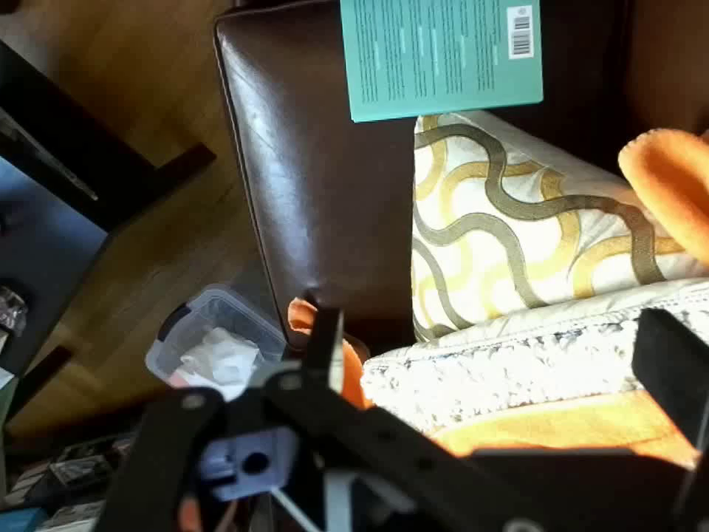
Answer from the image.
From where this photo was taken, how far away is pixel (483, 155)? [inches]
24.4 in
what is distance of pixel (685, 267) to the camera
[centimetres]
45.7 cm
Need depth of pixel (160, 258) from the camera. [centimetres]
151.2 cm
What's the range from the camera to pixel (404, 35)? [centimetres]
65.3 cm
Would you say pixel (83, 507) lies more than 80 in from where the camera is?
No
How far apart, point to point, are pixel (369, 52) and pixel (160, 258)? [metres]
1.039 m
